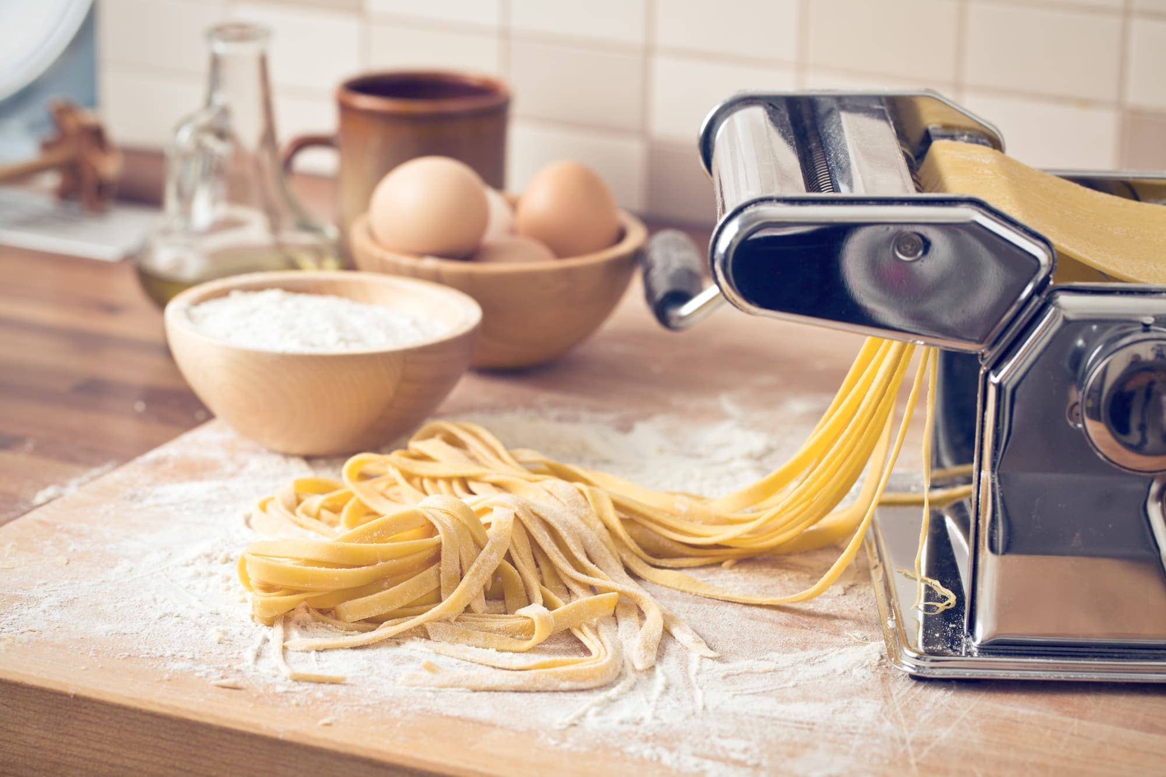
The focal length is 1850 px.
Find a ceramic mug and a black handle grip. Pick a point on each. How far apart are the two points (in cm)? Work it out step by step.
Ceramic mug: pixel (411, 129), depth ≈ 90.2 cm
Black handle grip: pixel (670, 273), depth ≈ 78.2 cm
Difference across the image ≈ 14.3 cm
Depth difference = 90.2 − 78.2 = 12.0 cm
Distance = √(difference across the image² + depth difference²) = √(14.3² + 12.0²) = 18.7 cm
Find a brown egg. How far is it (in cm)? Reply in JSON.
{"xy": [430, 208], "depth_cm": 80.3}
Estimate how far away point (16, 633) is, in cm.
62.6
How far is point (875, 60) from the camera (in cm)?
96.0
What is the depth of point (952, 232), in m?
0.58
